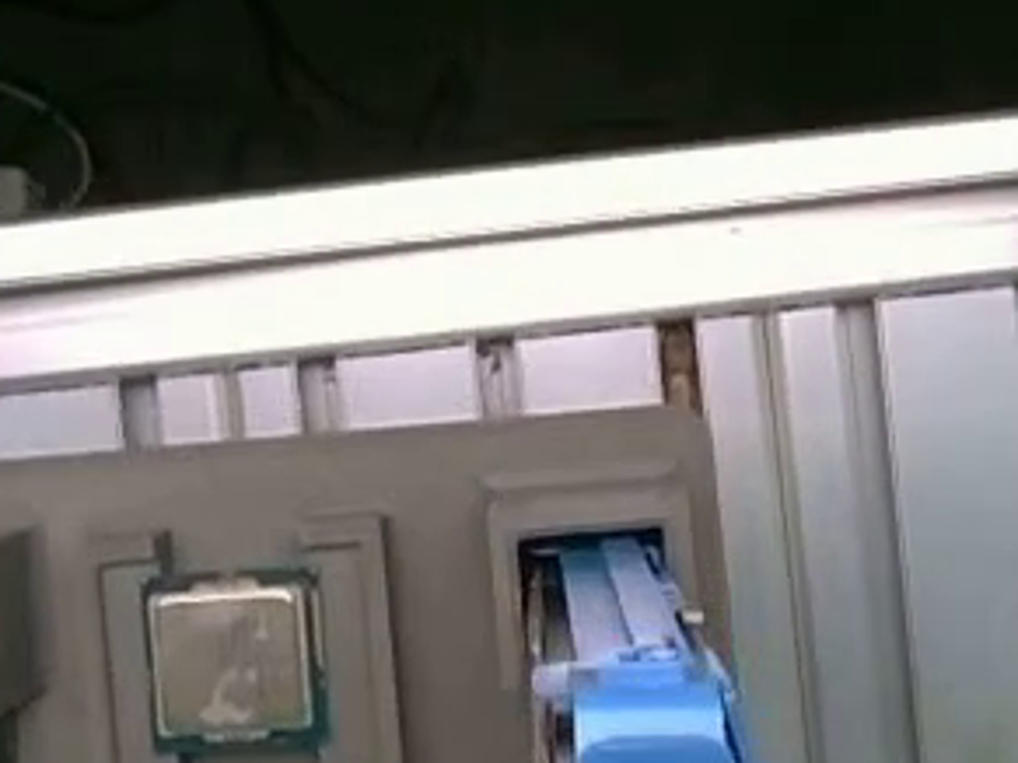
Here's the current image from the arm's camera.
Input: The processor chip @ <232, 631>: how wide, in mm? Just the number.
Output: 34
